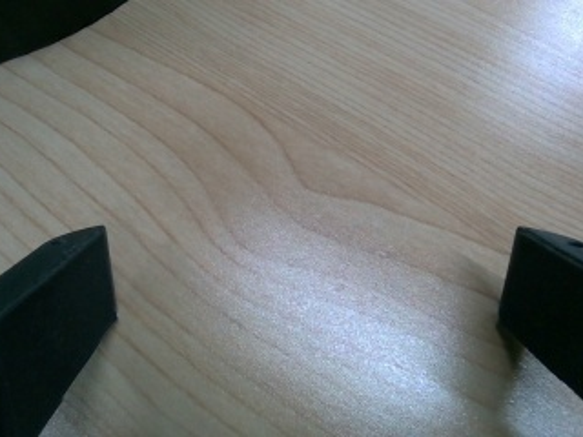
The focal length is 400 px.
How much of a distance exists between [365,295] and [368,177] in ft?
0.114

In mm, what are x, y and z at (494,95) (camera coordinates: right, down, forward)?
(65, -40, 131)

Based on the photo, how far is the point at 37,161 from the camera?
114 mm

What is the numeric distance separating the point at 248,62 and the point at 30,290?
0.102m

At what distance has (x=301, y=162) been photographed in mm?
117

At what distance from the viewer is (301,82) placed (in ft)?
0.426

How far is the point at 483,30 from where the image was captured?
14.4 cm

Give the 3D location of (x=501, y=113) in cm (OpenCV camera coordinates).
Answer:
(6.6, -3.3, 12.8)

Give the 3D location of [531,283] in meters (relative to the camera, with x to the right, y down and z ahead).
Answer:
(0.046, 0.012, 0.078)

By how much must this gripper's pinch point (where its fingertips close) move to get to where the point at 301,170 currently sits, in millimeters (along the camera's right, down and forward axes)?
(0, -20, 3)

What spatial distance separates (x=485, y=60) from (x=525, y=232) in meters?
0.083

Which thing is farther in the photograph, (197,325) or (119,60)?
(119,60)

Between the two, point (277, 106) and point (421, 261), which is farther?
point (277, 106)

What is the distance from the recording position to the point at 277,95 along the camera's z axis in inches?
5.01

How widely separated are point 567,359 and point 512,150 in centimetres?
7.0

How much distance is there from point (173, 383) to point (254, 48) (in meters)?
0.108

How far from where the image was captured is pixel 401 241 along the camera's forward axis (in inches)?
4.24

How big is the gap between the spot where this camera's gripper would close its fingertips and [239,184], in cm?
2.4

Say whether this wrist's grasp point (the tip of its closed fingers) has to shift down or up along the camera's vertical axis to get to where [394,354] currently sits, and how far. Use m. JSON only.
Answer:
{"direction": "down", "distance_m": 0.026}

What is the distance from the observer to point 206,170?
114 mm

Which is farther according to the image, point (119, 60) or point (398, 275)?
point (119, 60)

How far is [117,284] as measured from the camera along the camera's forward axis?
0.099 m

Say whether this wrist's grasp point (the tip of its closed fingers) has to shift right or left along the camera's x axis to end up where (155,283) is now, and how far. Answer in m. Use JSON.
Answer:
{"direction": "left", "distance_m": 0.038}

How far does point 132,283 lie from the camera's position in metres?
0.099

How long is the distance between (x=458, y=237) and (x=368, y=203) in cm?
2.5
